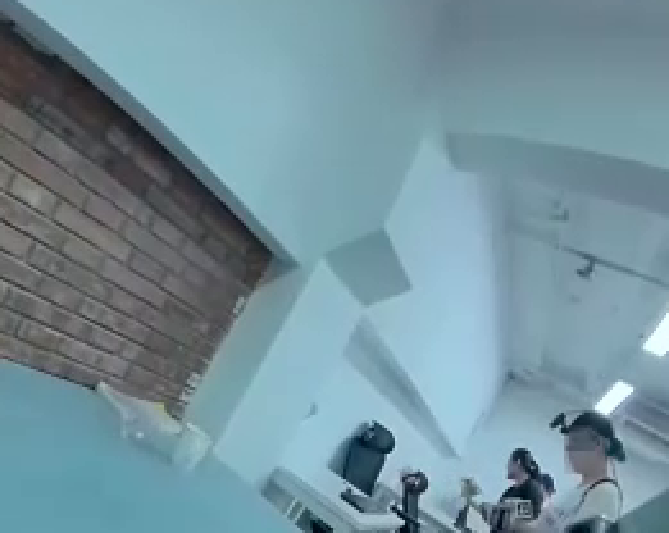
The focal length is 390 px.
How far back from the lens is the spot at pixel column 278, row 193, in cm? Somewhere near 115.0 centimetres.
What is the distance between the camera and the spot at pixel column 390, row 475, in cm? Close to 326.2 centimetres.
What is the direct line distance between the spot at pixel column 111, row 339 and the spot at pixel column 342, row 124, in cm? Close to 99.7 centimetres.
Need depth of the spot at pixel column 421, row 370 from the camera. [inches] It's roughly 99.2 inches from the lens.
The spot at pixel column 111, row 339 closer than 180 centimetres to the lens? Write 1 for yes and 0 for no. 1
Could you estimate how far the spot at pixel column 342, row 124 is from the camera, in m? 1.336 metres or so.
